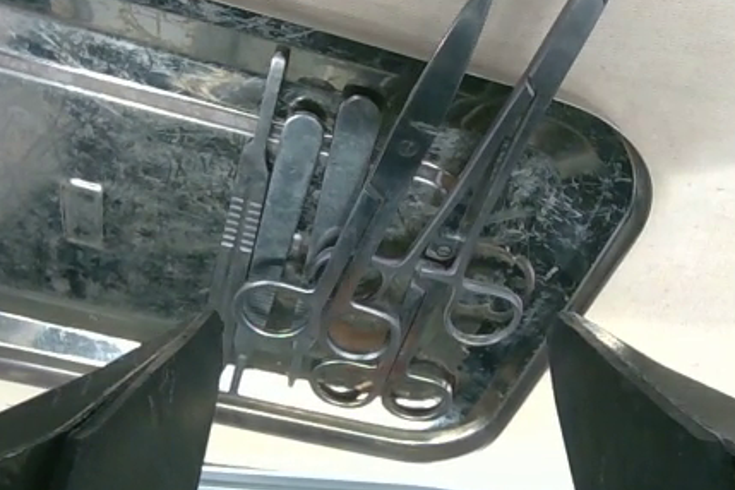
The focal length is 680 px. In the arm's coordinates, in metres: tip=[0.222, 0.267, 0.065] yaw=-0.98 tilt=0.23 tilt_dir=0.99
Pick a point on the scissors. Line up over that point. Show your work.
Scissors: at (413, 134)
Where the gripper would land: (402, 199)
Gap right in the image ≈ 0.002 m
Gap up in the image ≈ 0.021 m
Image right, in the arm's axes = (cos(yaw), sin(yaw)) = (cos(-0.98), sin(-0.98)) = (0.557, -0.830)
Image up, in the arm's axes = (-sin(yaw), cos(yaw)) = (0.830, 0.557)
Move = gap right * image right + gap up * image up = 0.002 * (0.557, -0.830) + 0.021 * (0.830, 0.557) = (0.019, 0.010) m
Target = tip + move = (0.222, 0.267) + (0.019, 0.010) = (0.241, 0.277) m
Length of the move = sqrt(0.019^2 + 0.010^2) = 0.021 m
Lined up before moving (within 0.02 m)? 0.021 >= 0.02, so no
